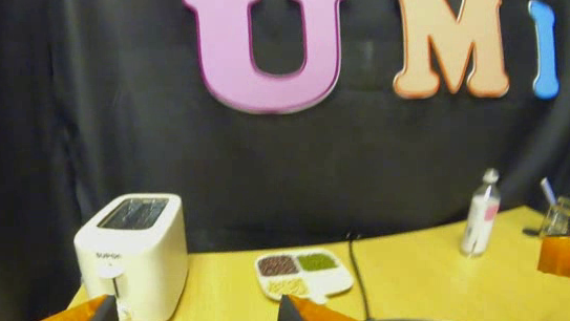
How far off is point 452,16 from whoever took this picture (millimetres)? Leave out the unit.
600
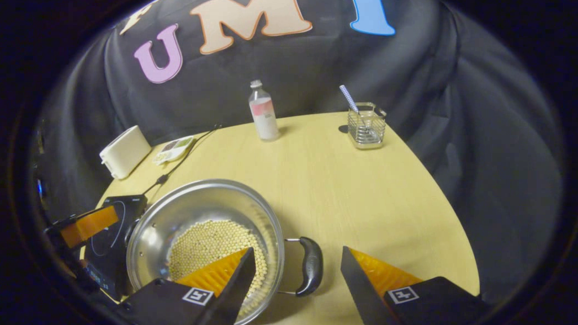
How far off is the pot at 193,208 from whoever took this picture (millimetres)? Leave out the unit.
288
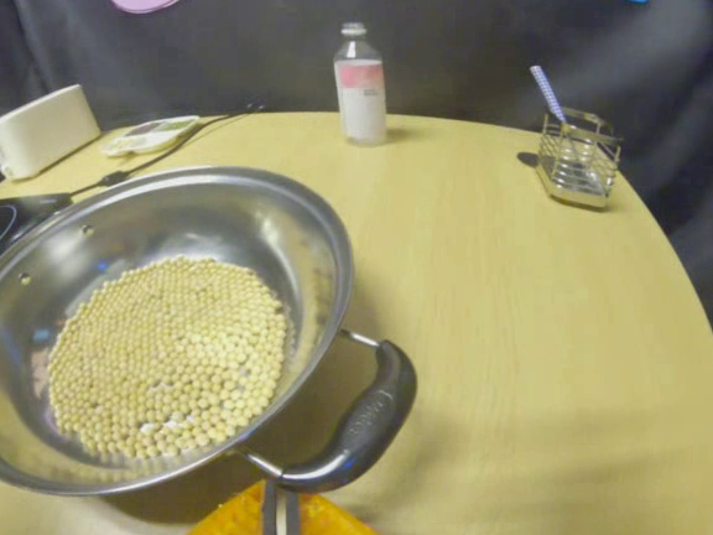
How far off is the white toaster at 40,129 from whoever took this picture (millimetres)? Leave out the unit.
538
